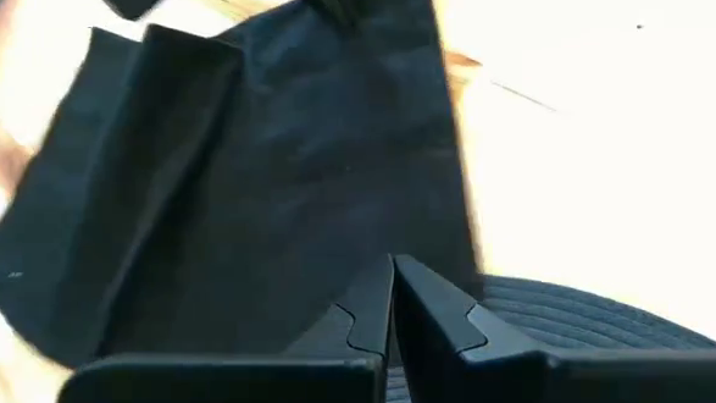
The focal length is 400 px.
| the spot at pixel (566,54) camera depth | 0.19 meters. |
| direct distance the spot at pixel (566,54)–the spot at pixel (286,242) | 0.18 meters. |
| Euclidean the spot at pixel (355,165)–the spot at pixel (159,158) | 0.15 meters. |
